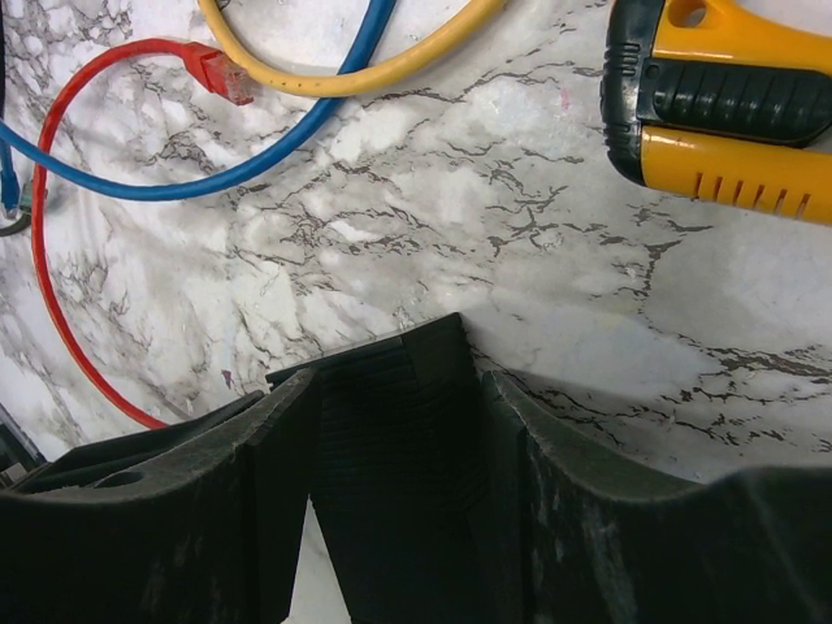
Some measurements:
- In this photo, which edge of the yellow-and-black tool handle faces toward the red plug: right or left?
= left
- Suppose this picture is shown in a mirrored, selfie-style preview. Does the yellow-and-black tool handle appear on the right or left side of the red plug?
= left
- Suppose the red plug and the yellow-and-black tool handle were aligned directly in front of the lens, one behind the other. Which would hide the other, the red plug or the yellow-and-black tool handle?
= the yellow-and-black tool handle
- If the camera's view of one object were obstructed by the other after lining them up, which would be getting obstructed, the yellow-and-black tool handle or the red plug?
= the red plug
